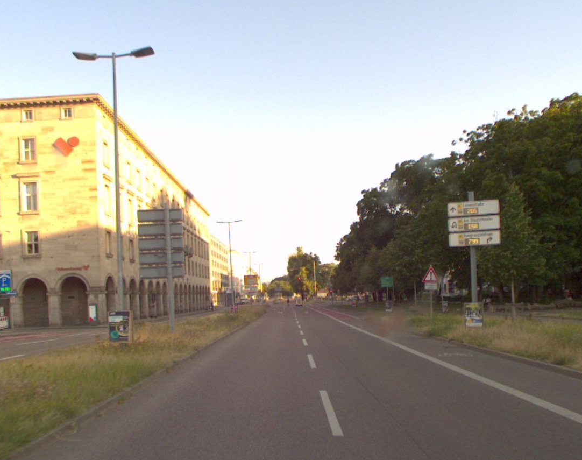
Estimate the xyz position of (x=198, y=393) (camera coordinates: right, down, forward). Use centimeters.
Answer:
(-158, 273, 851)

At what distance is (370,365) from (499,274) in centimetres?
1498

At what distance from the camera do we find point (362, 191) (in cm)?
8023

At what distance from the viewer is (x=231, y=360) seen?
43.6 ft

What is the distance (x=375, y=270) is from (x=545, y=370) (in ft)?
165

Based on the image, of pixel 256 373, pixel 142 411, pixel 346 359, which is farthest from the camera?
pixel 346 359

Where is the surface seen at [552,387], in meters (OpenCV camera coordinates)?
(4.44, 2.68, 8.91)

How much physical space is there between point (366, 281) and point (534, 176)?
2537 cm

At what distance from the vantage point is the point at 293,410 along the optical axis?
23.4 ft

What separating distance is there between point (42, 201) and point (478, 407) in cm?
4608

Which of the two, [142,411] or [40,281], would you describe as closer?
[142,411]

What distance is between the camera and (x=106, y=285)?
4619 centimetres

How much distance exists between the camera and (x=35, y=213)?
45646 millimetres

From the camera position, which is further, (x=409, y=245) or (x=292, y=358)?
(x=409, y=245)

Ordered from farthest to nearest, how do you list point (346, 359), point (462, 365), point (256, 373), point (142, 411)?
point (346, 359) > point (462, 365) > point (256, 373) > point (142, 411)

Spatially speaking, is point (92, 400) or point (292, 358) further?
point (292, 358)

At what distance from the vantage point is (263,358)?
13.8 meters

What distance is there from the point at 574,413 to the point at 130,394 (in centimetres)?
650

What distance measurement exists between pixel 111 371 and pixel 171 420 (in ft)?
8.33

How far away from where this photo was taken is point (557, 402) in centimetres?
767

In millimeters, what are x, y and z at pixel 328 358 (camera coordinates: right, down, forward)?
(973, 3397, 13717)

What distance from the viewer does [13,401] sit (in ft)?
19.8

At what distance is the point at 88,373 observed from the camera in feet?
27.7
